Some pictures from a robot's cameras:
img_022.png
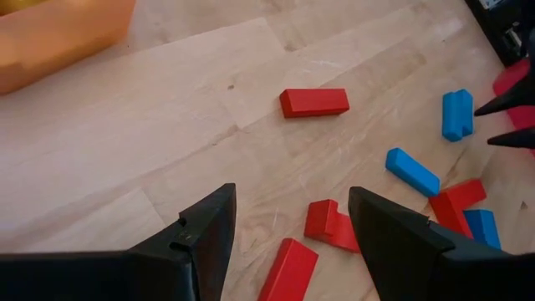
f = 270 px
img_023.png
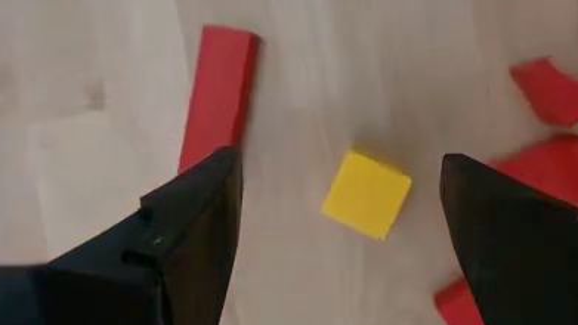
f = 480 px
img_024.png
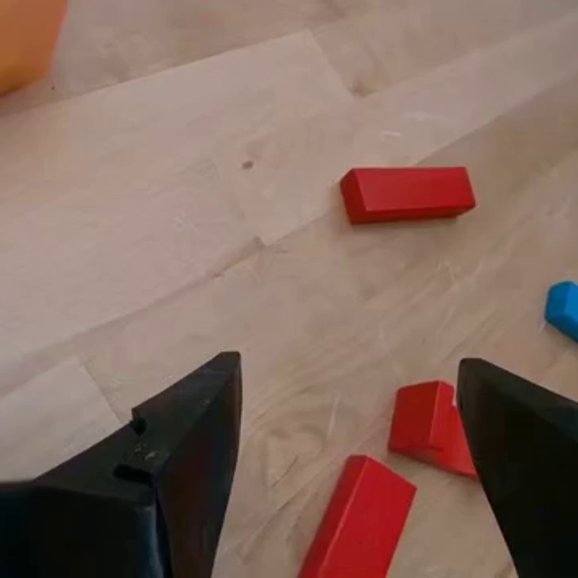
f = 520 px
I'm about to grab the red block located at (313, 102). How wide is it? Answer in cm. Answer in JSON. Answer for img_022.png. {"answer_cm": 2.8}
